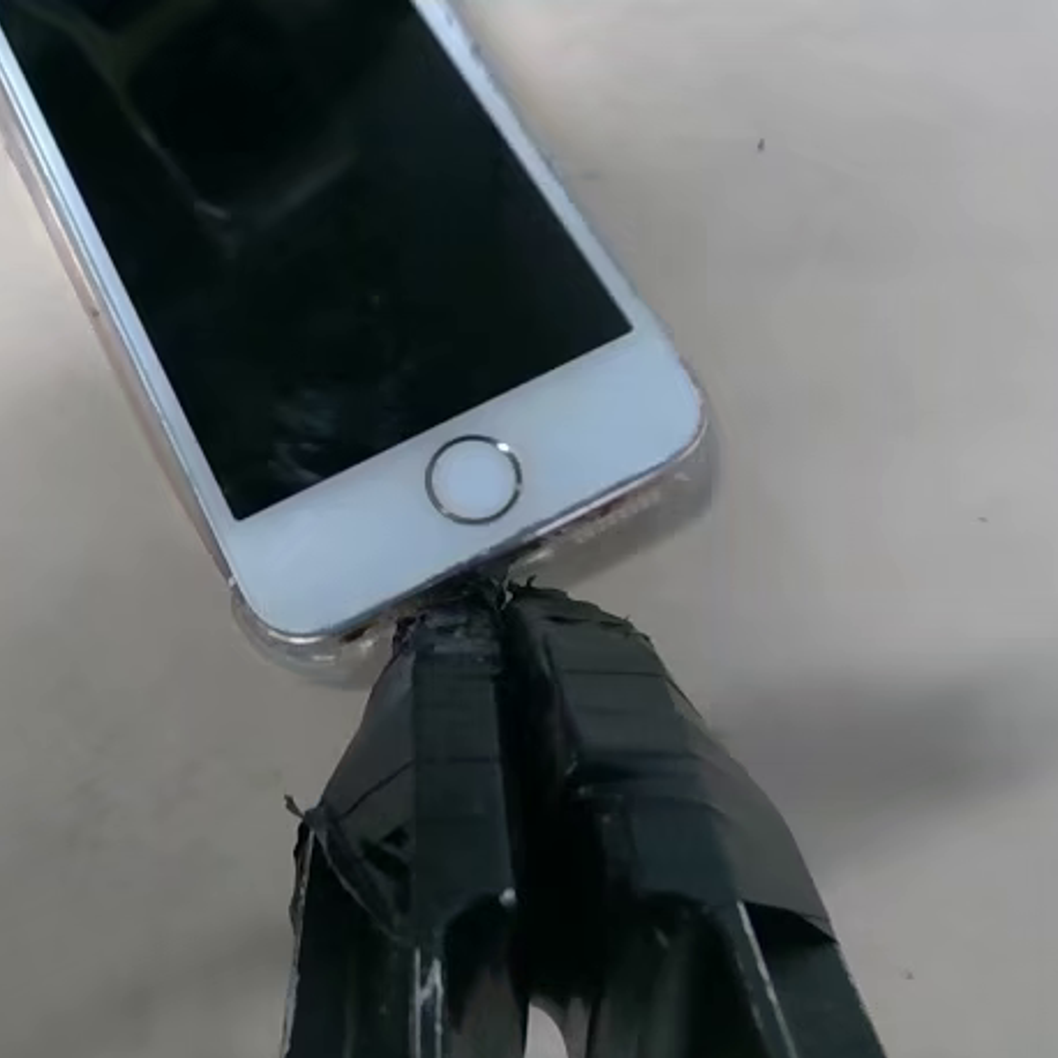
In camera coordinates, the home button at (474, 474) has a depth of 10 cm.
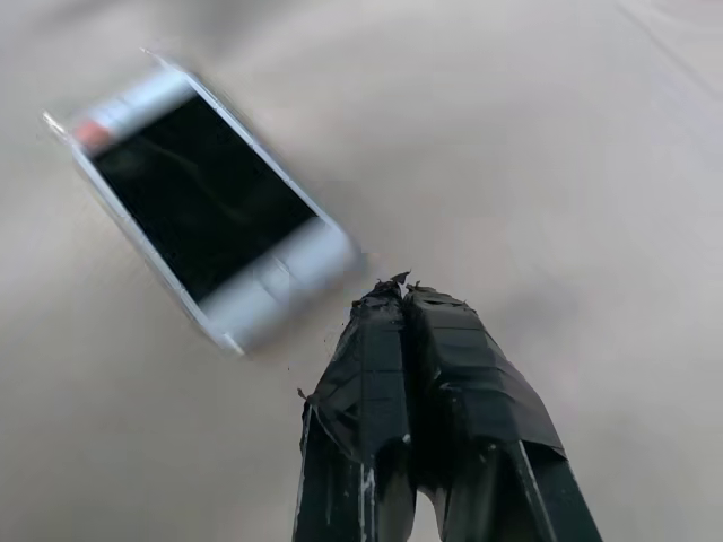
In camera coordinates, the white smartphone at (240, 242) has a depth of 16 cm.
